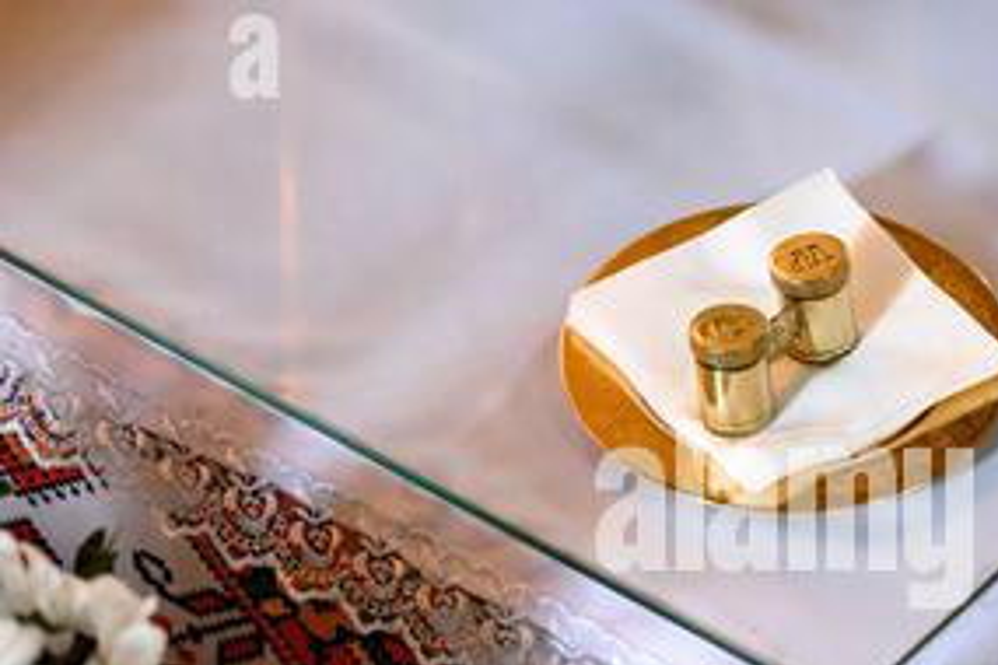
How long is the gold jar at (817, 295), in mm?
54 mm
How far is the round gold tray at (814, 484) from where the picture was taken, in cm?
155.4 cm
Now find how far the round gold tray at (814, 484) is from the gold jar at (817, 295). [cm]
8.0 cm
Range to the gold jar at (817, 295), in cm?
157.2 cm
